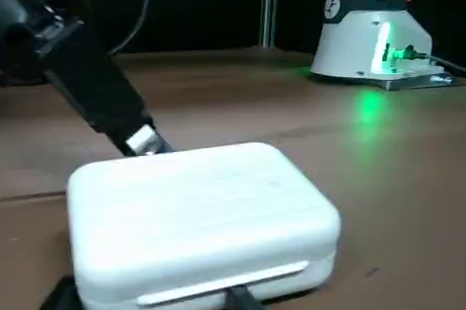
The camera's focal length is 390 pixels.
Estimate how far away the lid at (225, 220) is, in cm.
15.7
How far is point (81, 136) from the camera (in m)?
0.385
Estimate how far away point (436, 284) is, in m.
0.169
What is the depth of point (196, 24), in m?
1.232
